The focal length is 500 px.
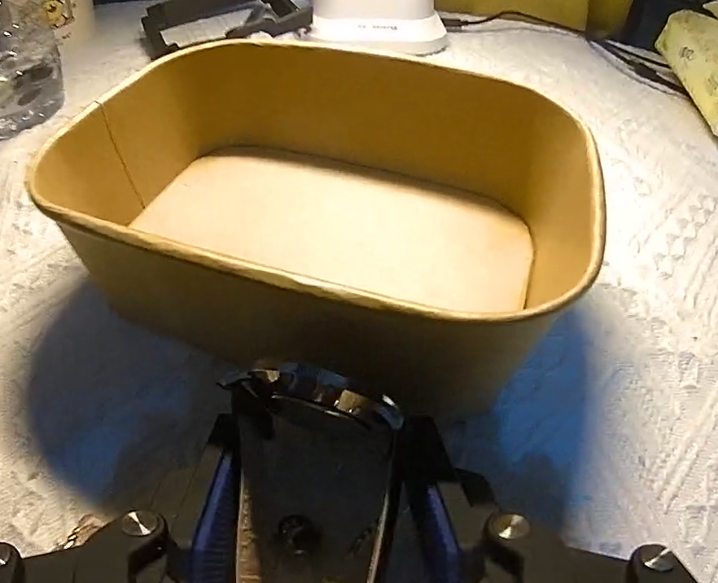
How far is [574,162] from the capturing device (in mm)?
142

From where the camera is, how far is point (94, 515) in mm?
113

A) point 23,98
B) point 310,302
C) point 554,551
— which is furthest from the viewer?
point 23,98

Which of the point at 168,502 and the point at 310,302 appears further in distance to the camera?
the point at 310,302

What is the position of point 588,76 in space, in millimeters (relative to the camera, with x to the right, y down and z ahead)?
(163, -150, 302)

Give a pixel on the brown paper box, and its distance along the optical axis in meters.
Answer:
(322, 189), 0.196 meters

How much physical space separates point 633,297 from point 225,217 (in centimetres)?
15.7

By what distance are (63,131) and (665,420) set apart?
218 mm

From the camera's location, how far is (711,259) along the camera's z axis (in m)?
0.18

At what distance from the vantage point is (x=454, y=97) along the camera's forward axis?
0.17 m

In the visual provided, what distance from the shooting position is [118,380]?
143 millimetres

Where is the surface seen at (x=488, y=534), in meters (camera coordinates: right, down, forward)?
(0.022, 0.040, 0.075)

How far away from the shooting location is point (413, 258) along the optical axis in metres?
0.17

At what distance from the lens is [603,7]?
346 millimetres

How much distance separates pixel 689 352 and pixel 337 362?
12.7cm

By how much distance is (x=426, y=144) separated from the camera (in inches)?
7.27

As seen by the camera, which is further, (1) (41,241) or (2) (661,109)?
(2) (661,109)

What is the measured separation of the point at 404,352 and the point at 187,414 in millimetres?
69
